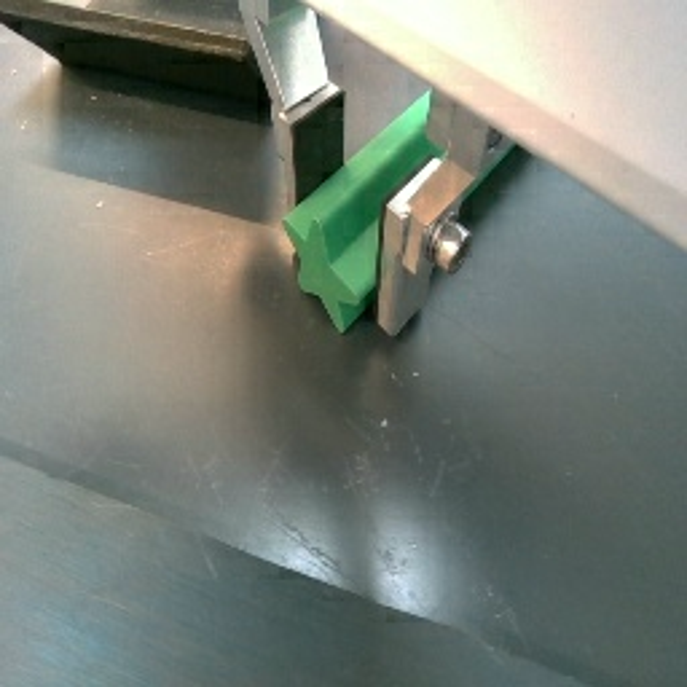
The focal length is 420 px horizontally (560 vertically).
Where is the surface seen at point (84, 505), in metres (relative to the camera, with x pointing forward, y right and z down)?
(0.108, -0.065, 0.032)

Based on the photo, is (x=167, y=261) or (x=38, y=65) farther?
(x=38, y=65)

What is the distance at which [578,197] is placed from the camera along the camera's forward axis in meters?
0.17

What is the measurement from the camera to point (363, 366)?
0.459ft

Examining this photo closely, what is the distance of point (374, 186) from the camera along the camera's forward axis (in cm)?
14.0

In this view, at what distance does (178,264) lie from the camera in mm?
159

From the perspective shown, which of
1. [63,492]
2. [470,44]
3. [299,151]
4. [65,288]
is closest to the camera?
[470,44]

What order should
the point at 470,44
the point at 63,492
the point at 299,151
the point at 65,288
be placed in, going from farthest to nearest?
the point at 65,288, the point at 299,151, the point at 63,492, the point at 470,44

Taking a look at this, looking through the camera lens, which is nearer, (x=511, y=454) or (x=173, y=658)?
(x=173, y=658)

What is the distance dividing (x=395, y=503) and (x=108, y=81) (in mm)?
204

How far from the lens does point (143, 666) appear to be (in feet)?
0.26

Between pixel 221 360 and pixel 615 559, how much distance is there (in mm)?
126

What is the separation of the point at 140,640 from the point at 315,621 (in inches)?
1.42

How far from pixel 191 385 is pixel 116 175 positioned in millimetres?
89

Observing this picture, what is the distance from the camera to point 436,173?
4.15 inches

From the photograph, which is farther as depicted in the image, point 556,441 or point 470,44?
point 556,441

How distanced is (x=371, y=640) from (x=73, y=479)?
0.311ft

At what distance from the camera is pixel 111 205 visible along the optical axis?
171 millimetres

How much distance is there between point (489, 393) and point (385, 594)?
0.06m

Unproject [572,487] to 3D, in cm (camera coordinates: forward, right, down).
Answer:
(12.3, 7.0, 3.2)

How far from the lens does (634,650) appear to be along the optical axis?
0.347 ft

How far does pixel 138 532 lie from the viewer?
0.341 feet

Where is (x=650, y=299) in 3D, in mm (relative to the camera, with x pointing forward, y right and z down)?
(150, 114, -12)
